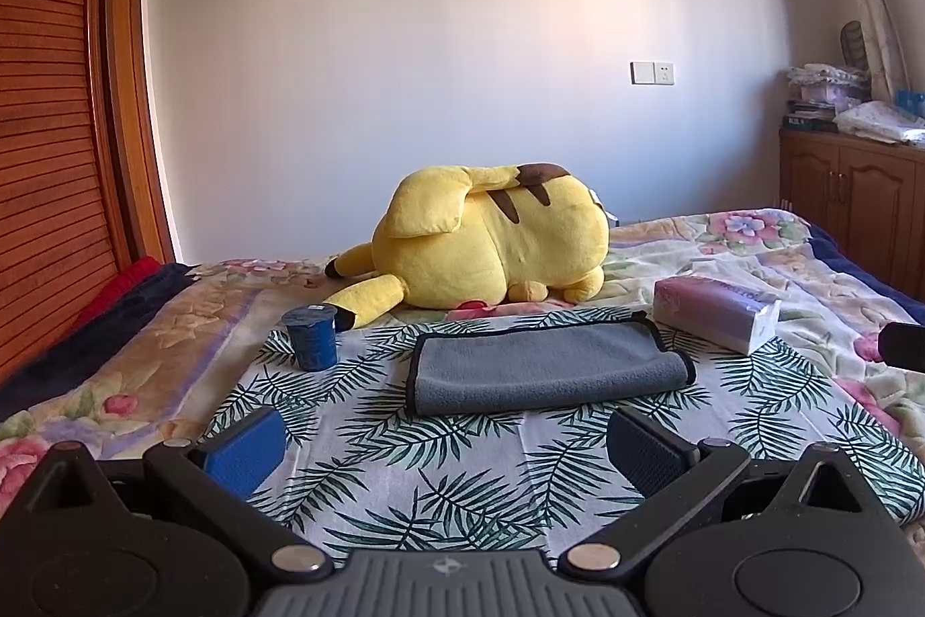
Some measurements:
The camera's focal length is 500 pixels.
- If I pad the canvas so the pink tissue pack ends up centred, which side needs no padding, left or right?
= left
- Which direction, right or left, would a camera pan that heads away from the pink tissue pack?
= left
